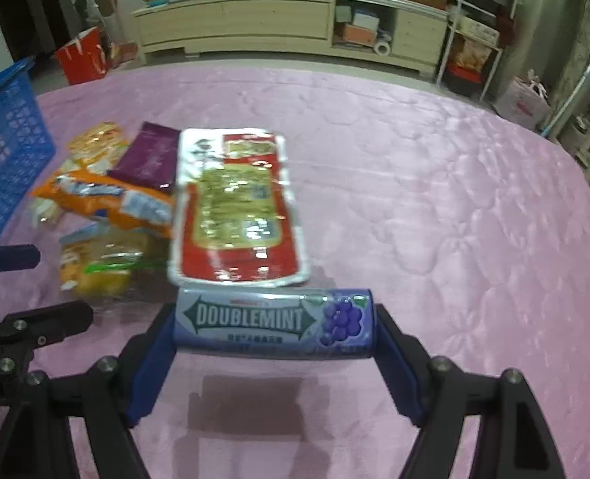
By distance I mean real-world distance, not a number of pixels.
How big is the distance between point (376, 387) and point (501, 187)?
225 mm

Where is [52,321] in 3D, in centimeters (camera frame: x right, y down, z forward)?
(-11.0, 3.9, 8.9)

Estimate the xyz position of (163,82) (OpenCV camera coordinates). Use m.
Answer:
(-0.174, -0.212, 0.304)

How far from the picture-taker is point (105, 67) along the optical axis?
49.03 inches

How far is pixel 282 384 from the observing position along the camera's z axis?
13.6 centimetres

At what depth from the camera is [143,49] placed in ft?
3.97

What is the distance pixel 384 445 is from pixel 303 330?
0.311 feet

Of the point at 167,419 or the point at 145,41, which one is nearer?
the point at 167,419

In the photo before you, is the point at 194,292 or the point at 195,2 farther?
the point at 195,2

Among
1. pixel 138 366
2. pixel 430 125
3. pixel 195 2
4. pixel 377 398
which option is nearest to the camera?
pixel 138 366

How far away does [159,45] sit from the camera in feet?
3.91

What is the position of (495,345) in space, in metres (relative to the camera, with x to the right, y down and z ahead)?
(0.137, 0.072, 0.144)

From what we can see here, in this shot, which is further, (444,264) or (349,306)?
(444,264)

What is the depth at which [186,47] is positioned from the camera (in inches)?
48.01

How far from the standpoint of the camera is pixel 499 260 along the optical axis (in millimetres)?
178

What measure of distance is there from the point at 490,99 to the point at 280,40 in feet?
3.95

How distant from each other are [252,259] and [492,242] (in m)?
0.19

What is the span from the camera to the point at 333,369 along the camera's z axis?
142 mm

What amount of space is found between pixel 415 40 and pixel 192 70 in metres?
1.30

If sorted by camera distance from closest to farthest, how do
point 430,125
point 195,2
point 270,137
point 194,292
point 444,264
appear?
point 194,292
point 444,264
point 270,137
point 430,125
point 195,2

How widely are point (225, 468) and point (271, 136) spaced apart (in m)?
0.24

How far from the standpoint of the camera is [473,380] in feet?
0.22

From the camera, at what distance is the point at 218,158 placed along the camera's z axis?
8.17 inches
